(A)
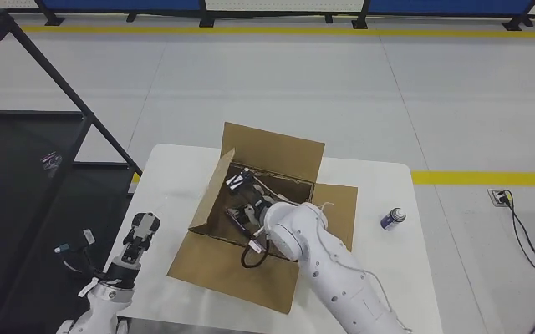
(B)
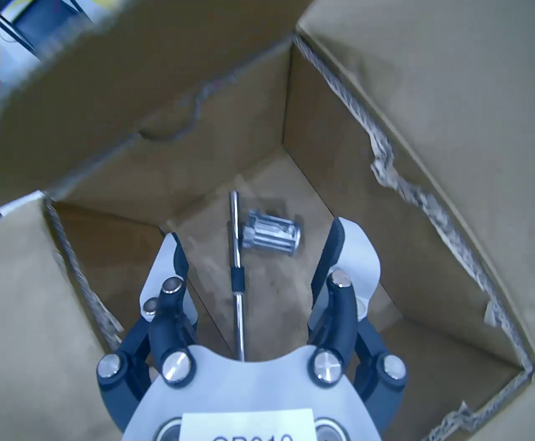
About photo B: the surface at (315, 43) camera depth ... 14.7 cm
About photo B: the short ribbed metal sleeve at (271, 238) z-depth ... 24.6 cm
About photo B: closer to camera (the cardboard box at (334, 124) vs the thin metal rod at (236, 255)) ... the cardboard box
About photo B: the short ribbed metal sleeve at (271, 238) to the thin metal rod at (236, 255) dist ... 5.9 cm
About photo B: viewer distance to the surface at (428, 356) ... 18.8 cm
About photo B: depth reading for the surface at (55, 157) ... 11.9 cm
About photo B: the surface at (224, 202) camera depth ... 30.1 cm
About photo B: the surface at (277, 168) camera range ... 29.8 cm
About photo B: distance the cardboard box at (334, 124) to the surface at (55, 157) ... 20.6 cm
